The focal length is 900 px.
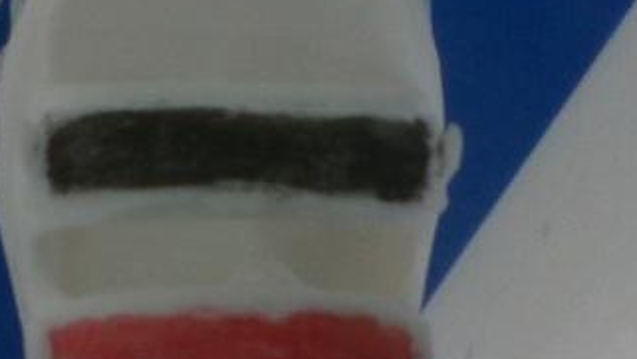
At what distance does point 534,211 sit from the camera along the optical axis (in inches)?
7.38

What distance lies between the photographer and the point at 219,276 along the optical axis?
91 millimetres

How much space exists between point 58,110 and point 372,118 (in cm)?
3.3

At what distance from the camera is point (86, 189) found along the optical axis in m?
0.091

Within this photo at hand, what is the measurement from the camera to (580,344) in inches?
7.61

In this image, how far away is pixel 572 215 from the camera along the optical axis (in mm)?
188

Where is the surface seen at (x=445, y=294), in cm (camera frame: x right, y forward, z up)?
(2.6, 18.9, -2.4)

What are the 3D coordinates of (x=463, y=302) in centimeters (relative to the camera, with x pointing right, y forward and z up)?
(2.9, 18.9, -2.5)

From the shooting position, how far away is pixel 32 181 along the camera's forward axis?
0.091 metres

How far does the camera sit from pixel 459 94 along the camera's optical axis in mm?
181

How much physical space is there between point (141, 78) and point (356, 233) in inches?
1.10

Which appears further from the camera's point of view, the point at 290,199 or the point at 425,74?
the point at 425,74

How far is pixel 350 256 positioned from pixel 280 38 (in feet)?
0.080

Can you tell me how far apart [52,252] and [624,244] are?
5.21 inches

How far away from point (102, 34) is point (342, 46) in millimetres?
25

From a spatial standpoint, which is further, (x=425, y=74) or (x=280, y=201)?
(x=425, y=74)

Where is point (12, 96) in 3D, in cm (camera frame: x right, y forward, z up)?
(-3.3, 9.6, 0.9)

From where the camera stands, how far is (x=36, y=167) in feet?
0.299

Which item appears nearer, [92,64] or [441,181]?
[92,64]

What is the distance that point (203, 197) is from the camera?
3.60 inches
